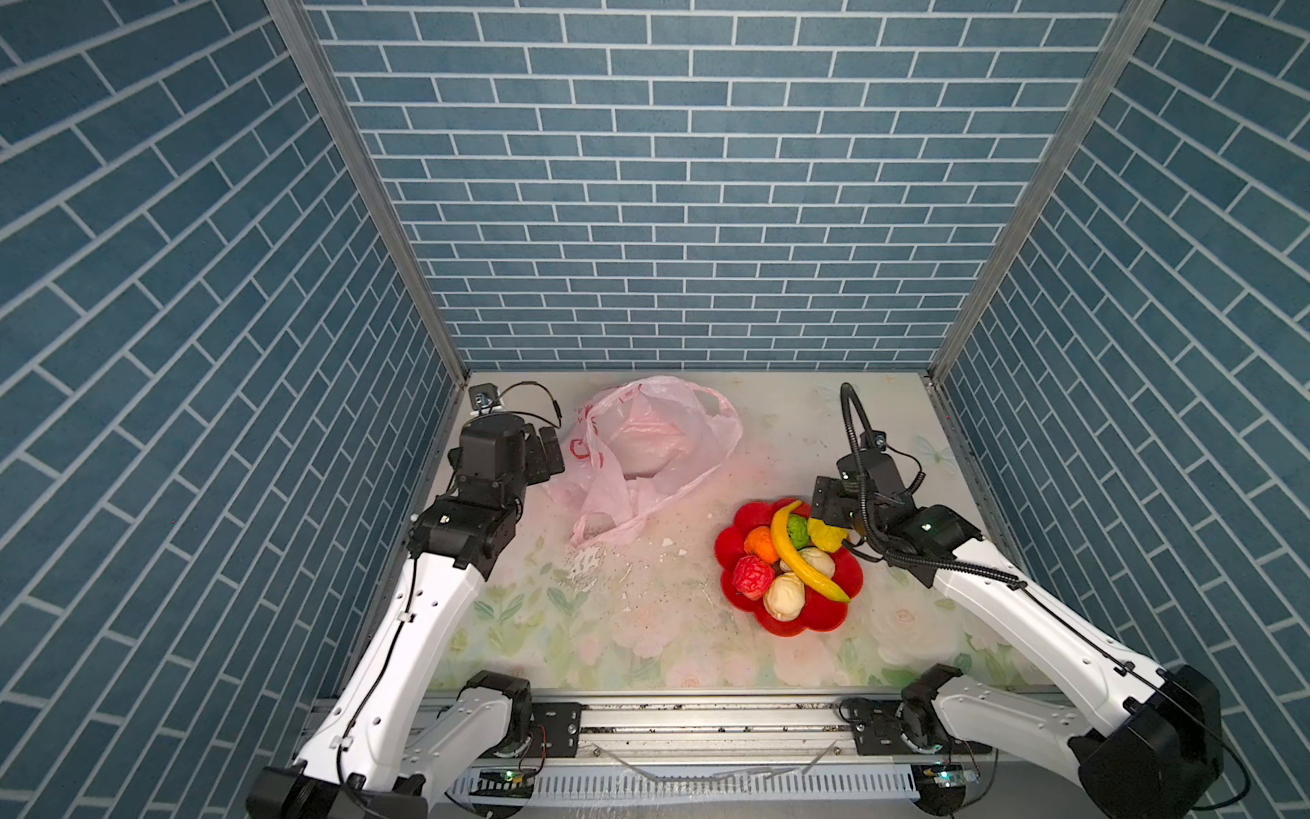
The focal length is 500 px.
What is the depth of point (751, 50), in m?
0.752
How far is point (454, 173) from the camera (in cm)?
89.6
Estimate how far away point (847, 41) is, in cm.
74.5
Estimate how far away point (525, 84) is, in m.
0.792
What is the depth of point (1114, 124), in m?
0.773
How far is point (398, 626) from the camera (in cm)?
43.8
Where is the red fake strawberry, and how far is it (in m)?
(752, 575), 0.833 m
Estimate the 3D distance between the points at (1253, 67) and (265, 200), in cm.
124.9
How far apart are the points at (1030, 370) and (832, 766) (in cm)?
77.5
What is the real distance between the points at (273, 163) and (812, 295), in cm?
94.7
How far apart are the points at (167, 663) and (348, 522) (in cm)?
31.5
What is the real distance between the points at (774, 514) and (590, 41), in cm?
80.1
